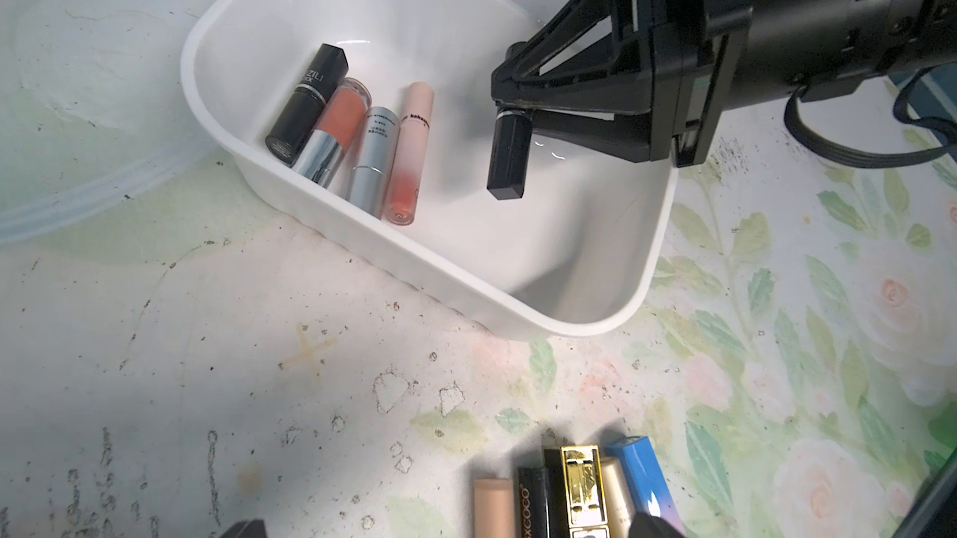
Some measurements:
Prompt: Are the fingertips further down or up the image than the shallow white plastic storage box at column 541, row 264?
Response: Down.

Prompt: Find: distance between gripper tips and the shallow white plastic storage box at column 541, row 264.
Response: 0.191 m.

